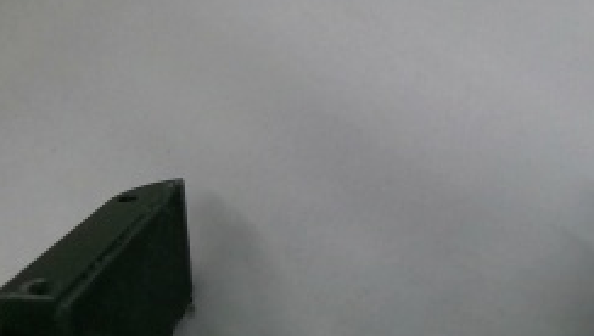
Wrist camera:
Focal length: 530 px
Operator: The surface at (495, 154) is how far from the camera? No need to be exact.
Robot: 11 cm
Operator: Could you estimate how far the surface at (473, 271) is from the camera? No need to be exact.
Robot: 10 cm
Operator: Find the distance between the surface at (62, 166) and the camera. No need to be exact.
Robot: 12 cm
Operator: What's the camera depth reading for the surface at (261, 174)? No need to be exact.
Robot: 12 cm
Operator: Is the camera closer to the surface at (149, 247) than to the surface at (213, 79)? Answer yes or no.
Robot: yes
